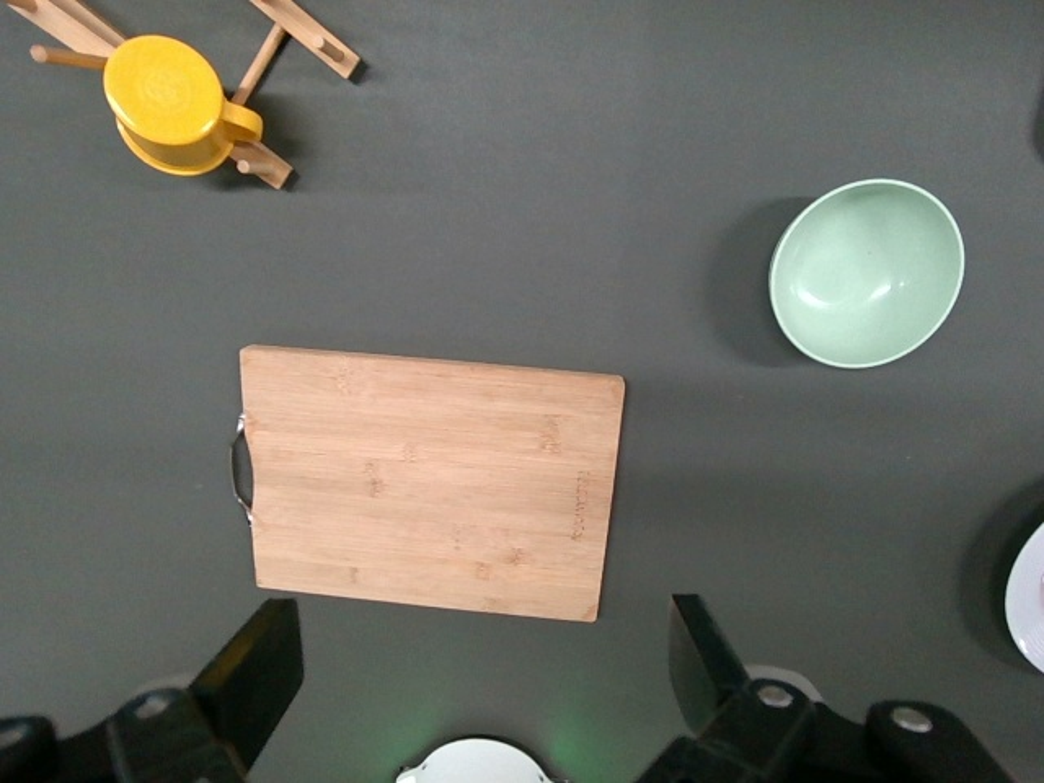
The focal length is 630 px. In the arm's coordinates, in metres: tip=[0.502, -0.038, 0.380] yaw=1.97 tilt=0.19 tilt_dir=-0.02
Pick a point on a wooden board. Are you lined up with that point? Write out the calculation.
Wooden board: pixel (426, 482)
Going straight down, the gripper lands at: (549, 352)
Offset right in the picture ≈ -0.110 m
Offset up in the picture ≈ -0.115 m
Picture right, in the arm's axes = (cos(yaw), sin(yaw)) = (cos(1.97), sin(1.97)) = (-0.389, 0.921)
Picture up, in the arm's axes = (-sin(yaw), cos(yaw)) = (-0.921, -0.389)
Move = offset right × picture right + offset up × picture up = -0.110 × (-0.389, 0.921) + (-0.115) × (-0.921, -0.389) = (0.149, -0.057) m
Target = tip + move = (0.502, -0.038) + (0.149, -0.057) = (0.651, -0.095) m
Distance to move = √(0.149² + (-0.057)²) = 0.160 m
Lined up (within 0.02 m)? 0.160 ≥ 0.02, so no
